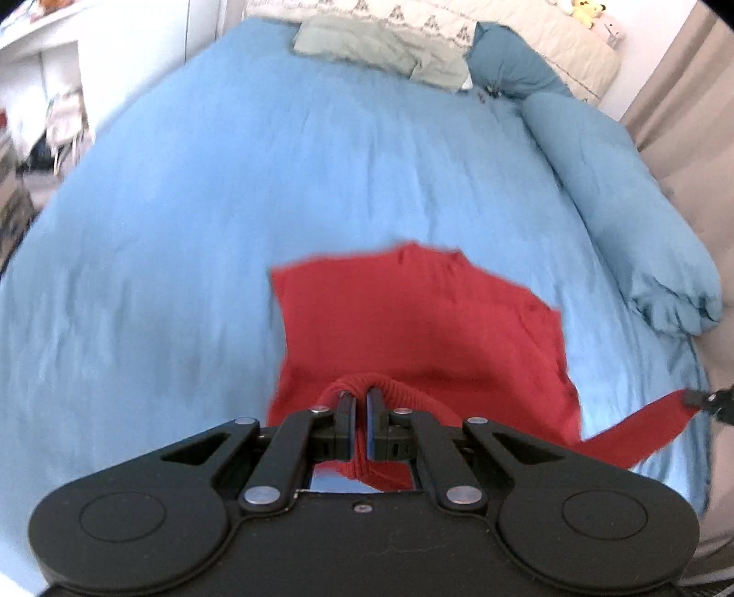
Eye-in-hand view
farther from camera (the spot at pixel (82, 295) vs the spot at pixel (425, 211)): the spot at pixel (425, 211)
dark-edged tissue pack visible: no
farther from camera (the spot at pixel (491, 329) vs the spot at pixel (400, 203)): the spot at pixel (400, 203)
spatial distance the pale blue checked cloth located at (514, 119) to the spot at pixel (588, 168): can't see any pale blue checked cloth
pale green folded cloth position in the image: (381, 51)
lens-to-small red knit garment located at (413, 322) distance: 0.438 metres
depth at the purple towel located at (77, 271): can't see any purple towel
blue bedspread in frame: yes
